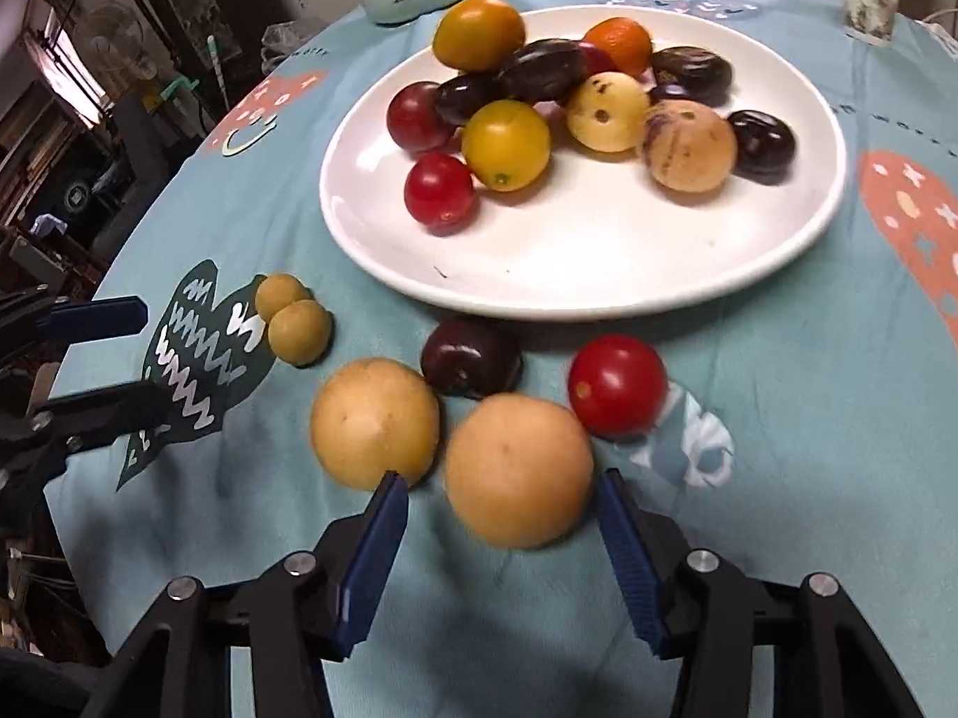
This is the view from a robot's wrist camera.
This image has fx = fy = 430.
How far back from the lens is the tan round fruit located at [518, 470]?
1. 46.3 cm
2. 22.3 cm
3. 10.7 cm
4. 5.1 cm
3
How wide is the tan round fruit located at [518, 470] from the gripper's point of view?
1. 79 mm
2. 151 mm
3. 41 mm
3
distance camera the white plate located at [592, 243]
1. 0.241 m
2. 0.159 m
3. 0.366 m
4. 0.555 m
2
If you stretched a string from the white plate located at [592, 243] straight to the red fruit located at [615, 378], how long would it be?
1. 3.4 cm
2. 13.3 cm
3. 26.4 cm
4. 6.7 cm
4
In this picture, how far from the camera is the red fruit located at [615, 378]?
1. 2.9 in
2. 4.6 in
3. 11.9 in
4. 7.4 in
2
